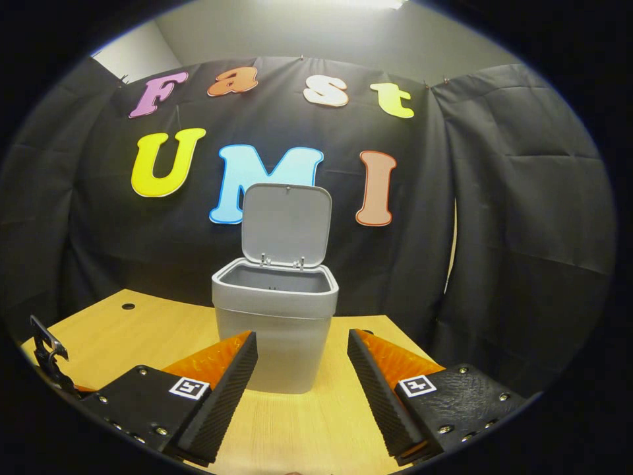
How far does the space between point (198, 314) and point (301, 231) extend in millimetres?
522

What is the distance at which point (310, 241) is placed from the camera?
469mm

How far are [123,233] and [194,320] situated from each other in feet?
1.611

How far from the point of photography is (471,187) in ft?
2.127

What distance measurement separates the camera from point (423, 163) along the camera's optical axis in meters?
0.749

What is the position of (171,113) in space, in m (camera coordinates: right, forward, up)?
(-0.580, 0.558, 0.593)

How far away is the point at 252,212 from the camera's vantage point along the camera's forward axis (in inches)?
17.40

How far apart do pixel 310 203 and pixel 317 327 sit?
0.935ft

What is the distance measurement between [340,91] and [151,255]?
3.498 feet

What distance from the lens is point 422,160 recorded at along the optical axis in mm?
748

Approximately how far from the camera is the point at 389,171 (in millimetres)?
727

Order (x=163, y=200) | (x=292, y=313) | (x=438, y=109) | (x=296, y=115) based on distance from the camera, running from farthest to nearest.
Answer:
1. (x=438, y=109)
2. (x=296, y=115)
3. (x=163, y=200)
4. (x=292, y=313)

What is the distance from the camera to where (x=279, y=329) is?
28.2 cm

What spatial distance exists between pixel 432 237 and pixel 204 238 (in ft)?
2.835

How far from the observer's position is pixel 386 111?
706 millimetres

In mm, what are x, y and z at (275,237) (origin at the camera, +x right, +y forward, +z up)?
(-92, 462, -1)

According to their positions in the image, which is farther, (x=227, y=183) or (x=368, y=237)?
(x=368, y=237)

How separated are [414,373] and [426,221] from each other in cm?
81.6

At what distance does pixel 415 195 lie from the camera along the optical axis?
771 mm

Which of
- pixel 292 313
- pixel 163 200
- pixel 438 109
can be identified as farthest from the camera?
pixel 438 109

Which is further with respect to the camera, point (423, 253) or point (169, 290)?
point (423, 253)

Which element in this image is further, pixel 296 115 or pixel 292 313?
pixel 296 115

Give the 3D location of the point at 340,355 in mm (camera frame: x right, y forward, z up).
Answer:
(72, 483, -363)
